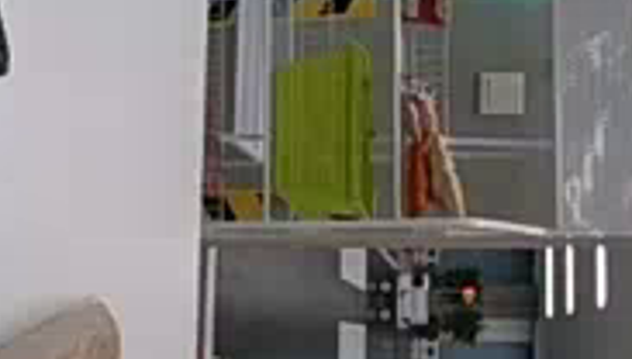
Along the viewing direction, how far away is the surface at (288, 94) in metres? Roughly 1.65m.
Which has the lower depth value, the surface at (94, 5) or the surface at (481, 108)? The surface at (94, 5), it seems.
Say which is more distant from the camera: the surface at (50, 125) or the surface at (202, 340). The more distant is the surface at (202, 340).
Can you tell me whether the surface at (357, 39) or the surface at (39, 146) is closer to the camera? Looks like the surface at (39, 146).
